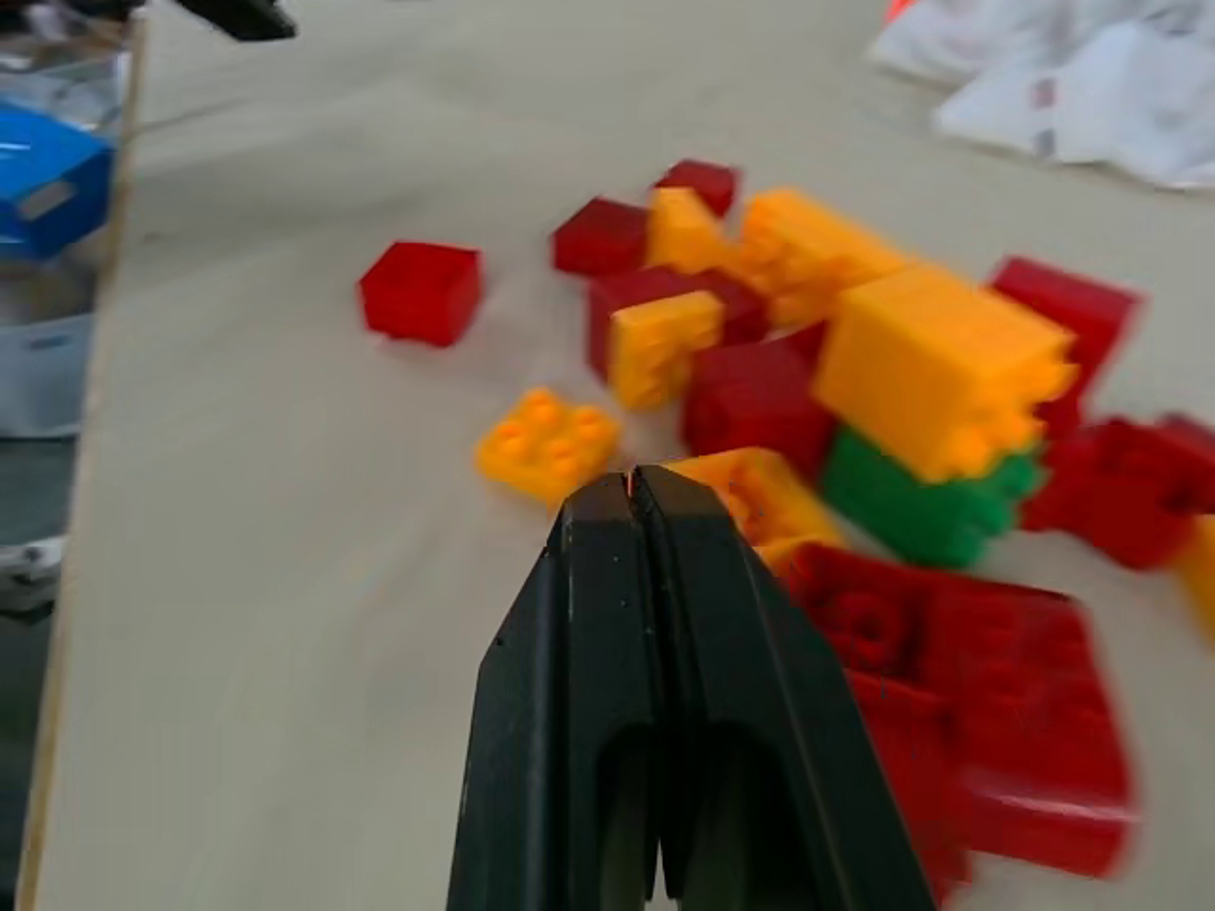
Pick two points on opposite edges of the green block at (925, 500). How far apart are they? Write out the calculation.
Real size ≈ 4.6 cm
Edge pixels: (825, 488), (1017, 511)
Size in the image = √((1017 - 825)² + (511 - 488)²) = 193 px
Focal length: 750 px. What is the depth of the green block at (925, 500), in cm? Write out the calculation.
Distance = focal length · real size / size in the image = 750 · 4.6 / 193 = 17.9 cm
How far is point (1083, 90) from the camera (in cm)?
36.9
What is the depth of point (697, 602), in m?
0.066
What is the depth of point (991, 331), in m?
0.160
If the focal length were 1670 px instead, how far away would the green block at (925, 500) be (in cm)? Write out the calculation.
Distance = focal length · real size / size in the image = 1670 · 4.6 / 193 = 39.8 cm
